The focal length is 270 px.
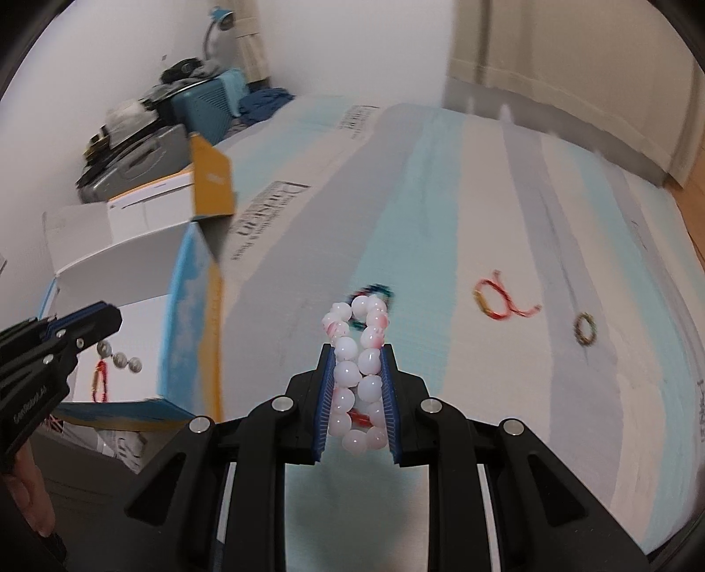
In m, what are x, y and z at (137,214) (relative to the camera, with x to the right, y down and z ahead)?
(-0.504, -0.163, 0.446)

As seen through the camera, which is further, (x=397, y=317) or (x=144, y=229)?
(x=144, y=229)

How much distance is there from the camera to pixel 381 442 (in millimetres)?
107

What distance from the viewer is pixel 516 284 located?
37.4 centimetres

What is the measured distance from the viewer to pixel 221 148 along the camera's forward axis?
0.773m

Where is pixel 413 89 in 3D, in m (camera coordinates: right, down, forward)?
(0.221, -0.815, 0.892)

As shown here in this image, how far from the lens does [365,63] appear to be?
84.7 cm

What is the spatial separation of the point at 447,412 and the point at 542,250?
1.610 ft

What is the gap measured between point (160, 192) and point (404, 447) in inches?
25.18

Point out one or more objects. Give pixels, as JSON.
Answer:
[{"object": "red cord bracelet", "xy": [500, 302]}, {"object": "small brown bead bracelet", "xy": [585, 328]}, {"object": "pearls", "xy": [119, 360]}]

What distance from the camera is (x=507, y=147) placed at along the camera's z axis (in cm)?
70.3

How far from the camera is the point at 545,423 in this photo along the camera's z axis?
0.236 meters

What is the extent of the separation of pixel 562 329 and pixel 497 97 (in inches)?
39.14

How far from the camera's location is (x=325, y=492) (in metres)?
0.213

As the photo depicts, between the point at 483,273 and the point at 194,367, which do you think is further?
the point at 483,273

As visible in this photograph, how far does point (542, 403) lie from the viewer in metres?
0.252

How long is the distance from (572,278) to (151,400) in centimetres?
60.5

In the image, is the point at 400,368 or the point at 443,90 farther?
the point at 443,90
